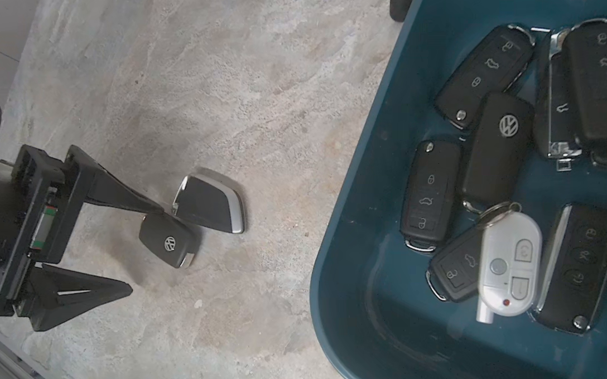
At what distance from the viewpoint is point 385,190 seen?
250 millimetres

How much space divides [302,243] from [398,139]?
0.366ft

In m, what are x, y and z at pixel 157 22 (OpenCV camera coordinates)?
(-0.159, -0.171, 0.455)

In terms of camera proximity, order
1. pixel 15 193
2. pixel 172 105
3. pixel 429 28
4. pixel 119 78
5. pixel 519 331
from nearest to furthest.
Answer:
1. pixel 519 331
2. pixel 429 28
3. pixel 15 193
4. pixel 172 105
5. pixel 119 78

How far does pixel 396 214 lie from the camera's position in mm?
262

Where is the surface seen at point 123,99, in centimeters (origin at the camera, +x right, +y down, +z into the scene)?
(-20.1, -9.2, 45.8)

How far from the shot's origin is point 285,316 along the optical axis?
0.971ft

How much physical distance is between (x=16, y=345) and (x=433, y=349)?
482mm

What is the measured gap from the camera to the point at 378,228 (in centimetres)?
25.6

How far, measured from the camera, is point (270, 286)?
309 millimetres

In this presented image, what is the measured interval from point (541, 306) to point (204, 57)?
365 mm

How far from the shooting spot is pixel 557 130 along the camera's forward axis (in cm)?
21.0

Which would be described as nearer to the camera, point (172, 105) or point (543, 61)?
point (543, 61)

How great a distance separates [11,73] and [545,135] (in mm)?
715

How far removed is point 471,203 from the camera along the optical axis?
0.228 meters

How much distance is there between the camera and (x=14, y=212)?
0.282 meters

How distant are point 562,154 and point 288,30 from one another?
0.825 ft

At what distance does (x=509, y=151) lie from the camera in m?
0.221

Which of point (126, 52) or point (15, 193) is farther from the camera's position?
point (126, 52)

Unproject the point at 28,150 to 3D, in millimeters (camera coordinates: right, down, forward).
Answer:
(-192, -24, 292)

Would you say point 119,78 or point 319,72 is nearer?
point 319,72

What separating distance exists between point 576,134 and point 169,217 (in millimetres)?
325

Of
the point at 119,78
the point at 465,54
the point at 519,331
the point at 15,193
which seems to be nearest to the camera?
the point at 519,331
